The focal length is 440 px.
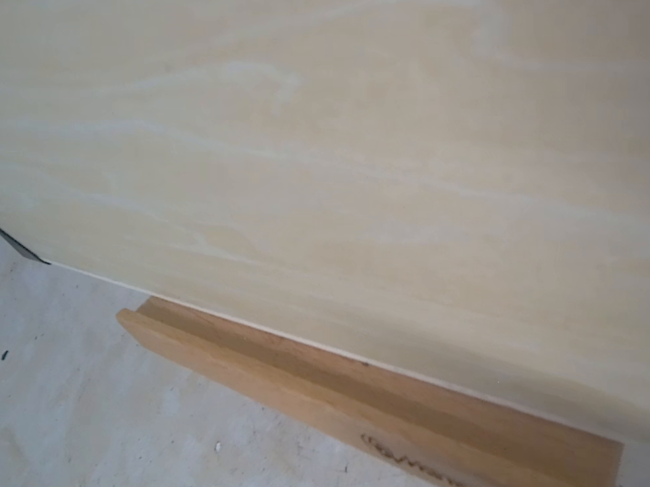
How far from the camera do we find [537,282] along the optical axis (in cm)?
7.5

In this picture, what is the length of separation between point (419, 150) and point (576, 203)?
0.025 m

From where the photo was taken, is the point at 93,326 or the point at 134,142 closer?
the point at 134,142

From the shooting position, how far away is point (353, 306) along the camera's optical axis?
0.411ft

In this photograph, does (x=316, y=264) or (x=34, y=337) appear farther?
(x=34, y=337)

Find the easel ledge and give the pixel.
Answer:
[368, 408]

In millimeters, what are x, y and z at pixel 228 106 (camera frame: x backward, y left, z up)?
(-91, 17, 24)

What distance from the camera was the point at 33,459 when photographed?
1.008 ft

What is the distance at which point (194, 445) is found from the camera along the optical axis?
228 millimetres

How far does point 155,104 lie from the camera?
10.6cm

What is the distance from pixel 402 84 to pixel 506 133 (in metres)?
0.016

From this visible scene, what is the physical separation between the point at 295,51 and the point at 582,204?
48 millimetres

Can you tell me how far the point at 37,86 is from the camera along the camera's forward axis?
133mm

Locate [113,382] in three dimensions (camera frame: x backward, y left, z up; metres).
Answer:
(-0.289, 0.123, -0.079)

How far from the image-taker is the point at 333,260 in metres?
0.112

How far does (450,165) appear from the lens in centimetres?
6.8

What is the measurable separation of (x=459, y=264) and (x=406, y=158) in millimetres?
24
